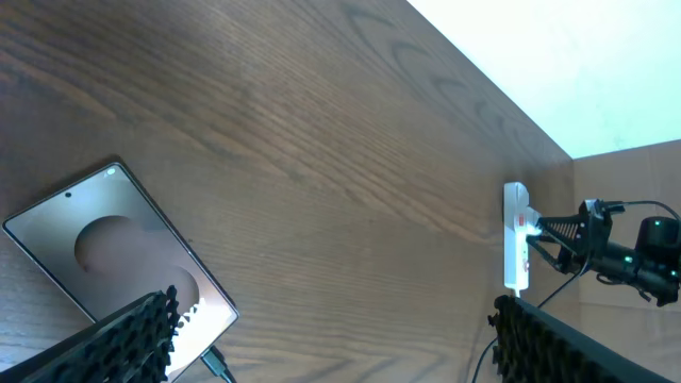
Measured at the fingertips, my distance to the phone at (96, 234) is 9.1 in.
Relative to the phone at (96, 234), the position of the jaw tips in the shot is lower.
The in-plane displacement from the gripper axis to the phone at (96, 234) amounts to 6.9 in left and 2.5 in down.
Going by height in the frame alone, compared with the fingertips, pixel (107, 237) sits higher.
